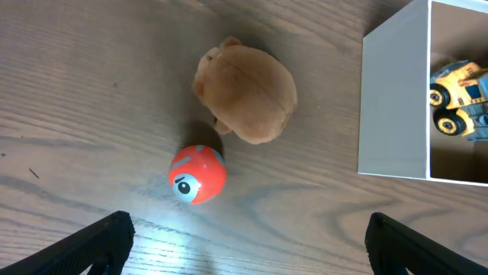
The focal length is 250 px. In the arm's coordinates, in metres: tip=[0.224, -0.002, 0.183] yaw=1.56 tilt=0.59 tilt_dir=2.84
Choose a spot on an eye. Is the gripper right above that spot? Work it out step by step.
Eye: at (184, 187)
Spot straight below the gripper: (215, 189)
Error right in the image ≈ -0.028 m
Error up in the image ≈ 0.002 m
Image right, in the arm's axes = (cos(yaw), sin(yaw)) = (cos(1.56), sin(1.56)) = (0.011, 1.000)
Image up, in the arm's axes = (-sin(yaw), cos(yaw)) = (-1.000, 0.011)
Move = error right · image right + error up · image up = -0.028 · (0.011, 1.000) + 0.002 · (-1.000, 0.011) = (-0.002, -0.028) m
New position = tip + move = (0.224, -0.002) + (-0.002, -0.028) = (0.222, -0.030) m
Distance to move = √((-0.002)² + (-0.028)²) = 0.028 m
Lined up (within 0.02 m)? 0.028 ≥ 0.02, so no
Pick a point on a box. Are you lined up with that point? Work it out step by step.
Box: at (393, 99)
Spot straight below the gripper: (215, 189)
Error right in the image ≈ 0.191 m
Error up in the image ≈ 0.095 m
Image right, in the arm's axes = (cos(yaw), sin(yaw)) = (cos(1.56), sin(1.56)) = (0.011, 1.000)
Image up, in the arm's axes = (-sin(yaw), cos(yaw)) = (-1.000, 0.011)
Move = error right · image right + error up · image up = 0.191 · (0.011, 1.000) + 0.095 · (-1.000, 0.011) = (-0.093, 0.192) m
New position = tip + move = (0.224, -0.002) + (-0.093, 0.192) = (0.131, 0.190) m
Distance to move = √((-0.093)² + 0.192²) = 0.213 m
Lined up (within 0.02 m)? 0.213 ≥ 0.02, so no
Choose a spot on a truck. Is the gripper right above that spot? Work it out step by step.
Truck: at (458, 99)
Spot straight below the gripper: (215, 189)
Error right in the image ≈ 0.296 m
Error up in the image ≈ 0.104 m
Image right, in the arm's axes = (cos(yaw), sin(yaw)) = (cos(1.56), sin(1.56)) = (0.011, 1.000)
Image up, in the arm's axes = (-sin(yaw), cos(yaw)) = (-1.000, 0.011)
Move = error right · image right + error up · image up = 0.296 · (0.011, 1.000) + 0.104 · (-1.000, 0.011) = (-0.101, 0.297) m
New position = tip + move = (0.224, -0.002) + (-0.101, 0.297) = (0.123, 0.295) m
Distance to move = √((-0.101)² + 0.297²) = 0.314 m
Lined up (within 0.02 m)? 0.314 ≥ 0.02, so no
